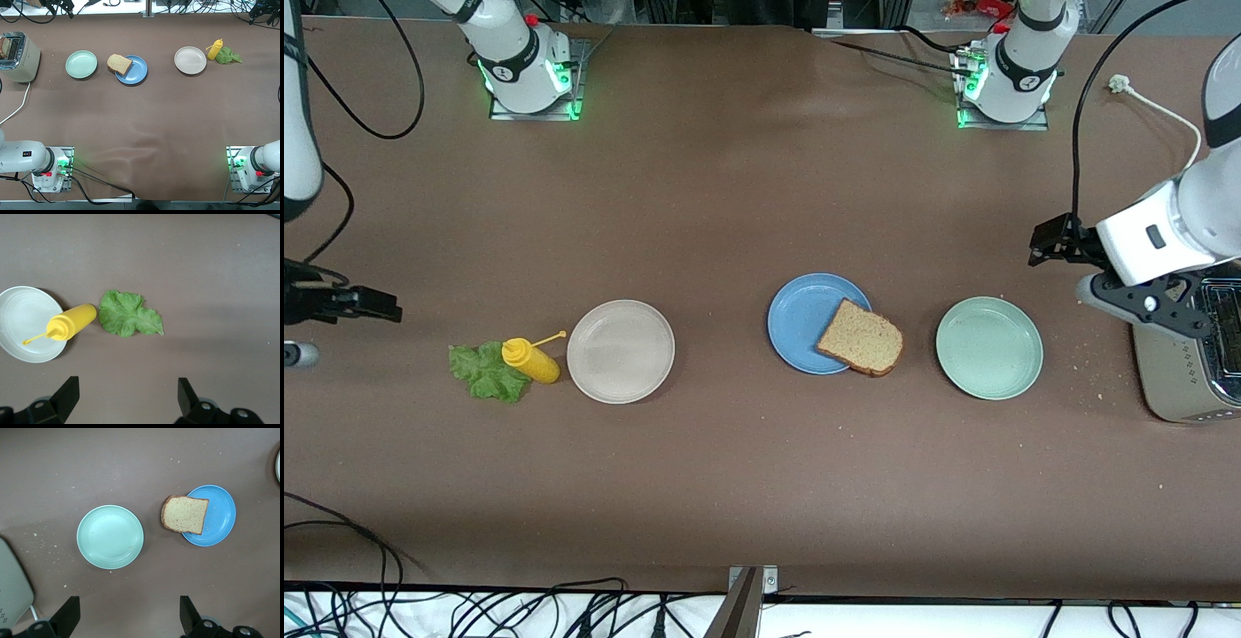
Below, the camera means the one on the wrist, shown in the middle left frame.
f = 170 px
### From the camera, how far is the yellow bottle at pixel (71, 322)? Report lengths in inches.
11.6 in

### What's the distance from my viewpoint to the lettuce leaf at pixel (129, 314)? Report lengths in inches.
16.2 in

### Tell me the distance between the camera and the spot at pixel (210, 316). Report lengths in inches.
16.2 in

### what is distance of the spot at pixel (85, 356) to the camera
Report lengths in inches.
18.0 in

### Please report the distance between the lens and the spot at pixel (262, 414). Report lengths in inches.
18.4 in

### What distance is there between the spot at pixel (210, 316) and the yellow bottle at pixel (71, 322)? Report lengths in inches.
12.3 in

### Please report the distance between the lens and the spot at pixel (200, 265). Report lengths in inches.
15.2 in

